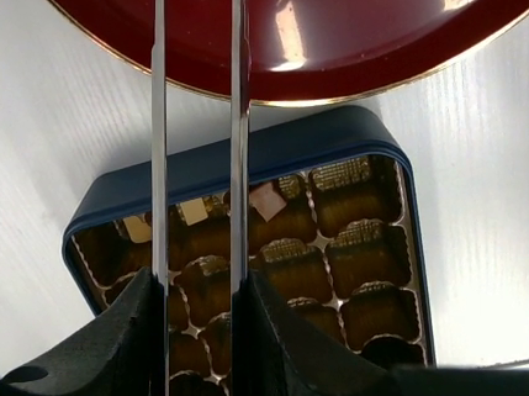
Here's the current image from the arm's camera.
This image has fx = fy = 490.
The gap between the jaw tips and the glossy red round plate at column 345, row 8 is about 16.5 centimeters.
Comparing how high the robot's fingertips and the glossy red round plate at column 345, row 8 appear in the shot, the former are lower.
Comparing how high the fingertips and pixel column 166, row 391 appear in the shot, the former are higher.
